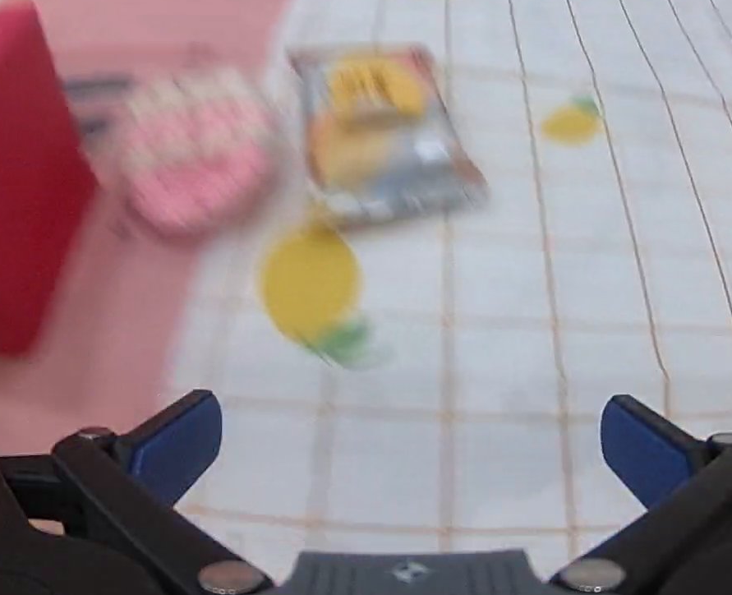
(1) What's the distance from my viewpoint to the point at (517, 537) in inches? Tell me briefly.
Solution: It's roughly 8.6 inches from the lens.
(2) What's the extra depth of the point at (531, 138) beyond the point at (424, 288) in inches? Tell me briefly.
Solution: The gap is 2.2 inches.
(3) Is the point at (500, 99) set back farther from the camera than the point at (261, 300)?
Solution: Yes.
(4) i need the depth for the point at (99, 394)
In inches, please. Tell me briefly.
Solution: 9.9 inches.
